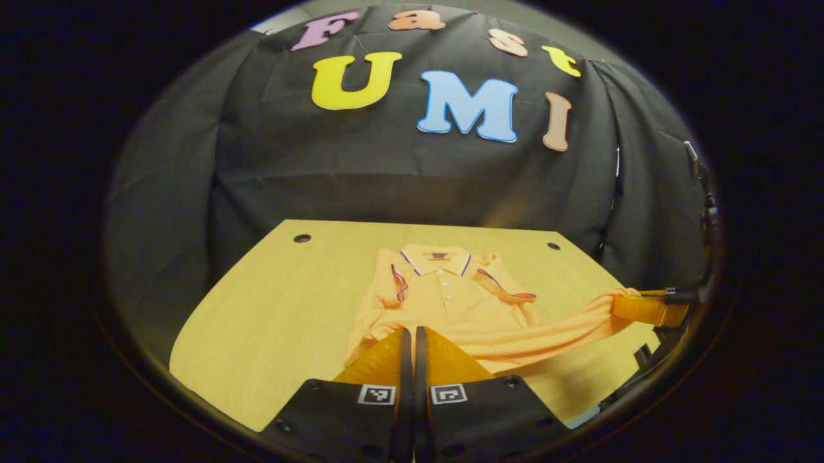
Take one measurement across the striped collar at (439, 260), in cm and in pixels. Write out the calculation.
Actual size: about 16.6 cm
Edge pixels: (405, 259), (469, 262)
Size in the image = sqrt((469 - 405)^2 + (262 - 259)^2) = 64 px
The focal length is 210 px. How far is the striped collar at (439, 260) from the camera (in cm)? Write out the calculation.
Distance = focal length * actual size / size in the image = 210 * 16.6 / 64 = 54.5 cm
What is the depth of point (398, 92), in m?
0.569
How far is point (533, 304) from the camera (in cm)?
37.6
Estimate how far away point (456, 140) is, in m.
0.663
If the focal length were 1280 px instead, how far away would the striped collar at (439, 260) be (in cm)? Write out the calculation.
Distance = focal length * actual size / size in the image = 1280 * 16.6 / 64 = 332.0 cm
